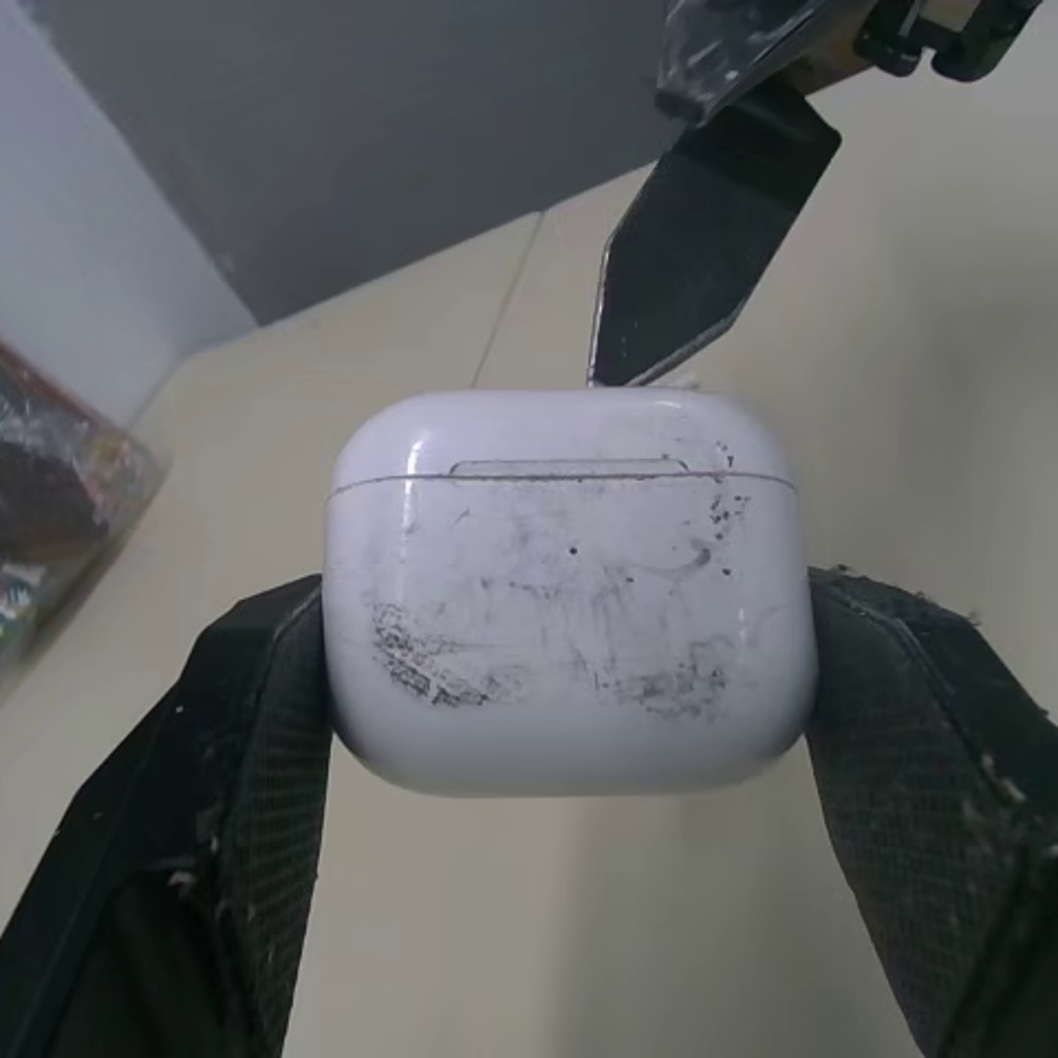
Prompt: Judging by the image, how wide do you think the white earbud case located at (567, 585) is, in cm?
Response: About 4.9 centimeters, judging by the image.

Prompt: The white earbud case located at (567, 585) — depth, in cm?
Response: Close to 8.5 centimeters.

